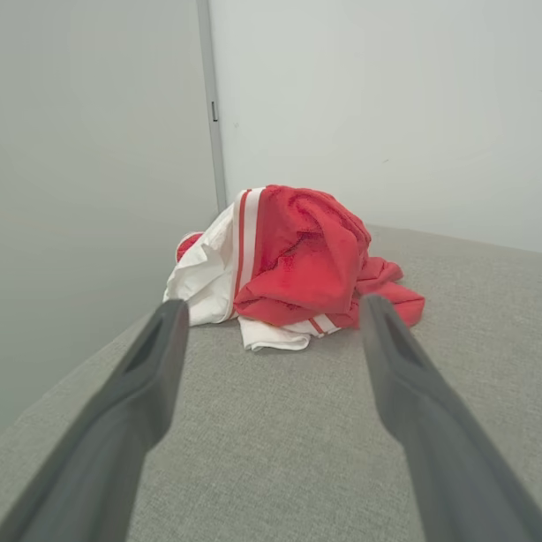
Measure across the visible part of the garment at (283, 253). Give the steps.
Real size: about 12.5 cm
Opposite edges: (269, 186), (304, 346)
Apparent size = sqrt((304 - 269)^2 + (346 - 186)^2) = 164 px
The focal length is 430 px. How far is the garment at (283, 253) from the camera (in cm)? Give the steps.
Depth = focal length * real size / apparent size = 430 * 12.5 / 164 = 32.8 cm
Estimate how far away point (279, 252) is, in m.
0.324
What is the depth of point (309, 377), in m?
0.307
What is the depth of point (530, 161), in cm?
62.1
